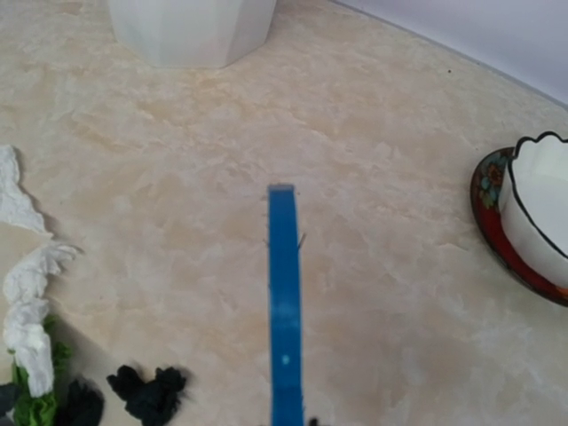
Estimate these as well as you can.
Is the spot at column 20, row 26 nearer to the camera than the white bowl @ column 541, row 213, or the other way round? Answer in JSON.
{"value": "white bowl @ column 541, row 213"}
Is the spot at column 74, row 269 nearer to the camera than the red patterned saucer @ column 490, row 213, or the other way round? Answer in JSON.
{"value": "spot at column 74, row 269"}
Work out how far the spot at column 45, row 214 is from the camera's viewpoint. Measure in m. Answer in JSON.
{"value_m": 0.304}
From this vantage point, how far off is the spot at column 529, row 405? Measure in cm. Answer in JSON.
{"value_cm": 26.7}
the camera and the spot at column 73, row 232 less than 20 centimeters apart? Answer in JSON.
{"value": false}
